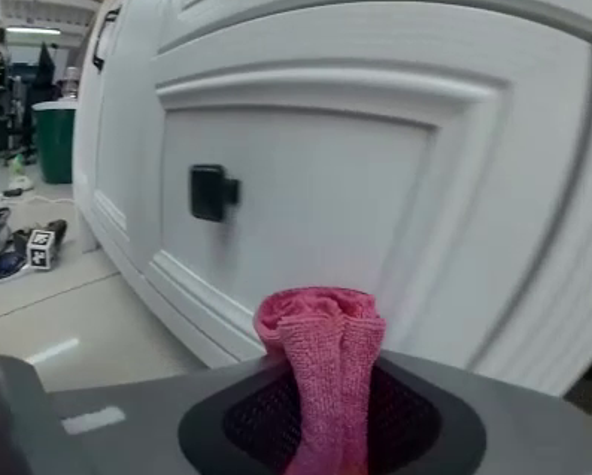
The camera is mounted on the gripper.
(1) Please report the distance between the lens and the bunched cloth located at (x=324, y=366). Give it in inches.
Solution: I'd say 3.1 inches.
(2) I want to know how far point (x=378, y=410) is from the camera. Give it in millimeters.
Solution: 81 millimeters, roughly.
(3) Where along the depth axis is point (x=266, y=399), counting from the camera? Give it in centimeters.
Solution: It's about 7.4 centimeters away.
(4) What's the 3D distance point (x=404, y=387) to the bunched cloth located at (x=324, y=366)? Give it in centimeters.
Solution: Roughly 3.1 centimeters in a straight line.
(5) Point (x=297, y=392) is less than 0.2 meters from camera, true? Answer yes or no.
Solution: Yes
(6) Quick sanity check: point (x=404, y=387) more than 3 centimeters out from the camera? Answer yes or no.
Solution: Yes
